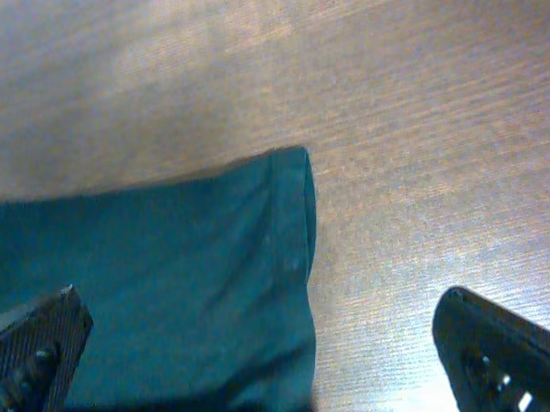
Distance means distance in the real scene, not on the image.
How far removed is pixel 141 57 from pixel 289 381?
0.260 metres

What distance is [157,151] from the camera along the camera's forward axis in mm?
273

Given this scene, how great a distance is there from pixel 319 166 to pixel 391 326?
0.114m

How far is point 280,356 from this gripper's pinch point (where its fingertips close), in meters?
0.163

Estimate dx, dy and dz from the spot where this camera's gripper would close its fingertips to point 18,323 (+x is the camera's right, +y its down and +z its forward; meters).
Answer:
(-0.046, -0.011, -0.024)

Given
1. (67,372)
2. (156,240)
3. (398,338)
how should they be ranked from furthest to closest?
(156,240)
(398,338)
(67,372)

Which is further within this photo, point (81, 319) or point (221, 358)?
point (221, 358)

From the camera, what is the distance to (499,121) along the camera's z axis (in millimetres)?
247

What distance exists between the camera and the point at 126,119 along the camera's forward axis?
280 mm

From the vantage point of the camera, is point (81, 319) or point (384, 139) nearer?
point (81, 319)

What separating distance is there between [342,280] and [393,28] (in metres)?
0.180

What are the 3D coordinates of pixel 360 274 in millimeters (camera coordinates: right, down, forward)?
(55, 44, 245)

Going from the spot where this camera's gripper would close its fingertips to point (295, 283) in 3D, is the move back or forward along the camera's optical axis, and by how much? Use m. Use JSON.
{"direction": "forward", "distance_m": 0.154}

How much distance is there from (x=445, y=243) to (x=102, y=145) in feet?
0.833

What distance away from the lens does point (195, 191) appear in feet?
0.873

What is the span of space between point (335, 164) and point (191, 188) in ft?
0.337

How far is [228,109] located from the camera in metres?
0.271

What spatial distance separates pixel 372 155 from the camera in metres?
0.254

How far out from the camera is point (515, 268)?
0.770ft

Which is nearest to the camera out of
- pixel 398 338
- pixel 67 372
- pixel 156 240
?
pixel 67 372

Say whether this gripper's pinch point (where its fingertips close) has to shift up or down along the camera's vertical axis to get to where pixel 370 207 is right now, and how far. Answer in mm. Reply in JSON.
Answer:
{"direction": "up", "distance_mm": 33}

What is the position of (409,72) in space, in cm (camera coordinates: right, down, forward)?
(9.2, -9.2, 25.8)

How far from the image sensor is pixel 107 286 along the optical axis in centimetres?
26.5

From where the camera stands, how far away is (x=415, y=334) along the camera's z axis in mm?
237

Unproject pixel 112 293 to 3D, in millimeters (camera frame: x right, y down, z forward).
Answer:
(-117, 63, 264)

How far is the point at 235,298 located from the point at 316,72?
16.8 centimetres

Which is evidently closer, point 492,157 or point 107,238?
point 492,157
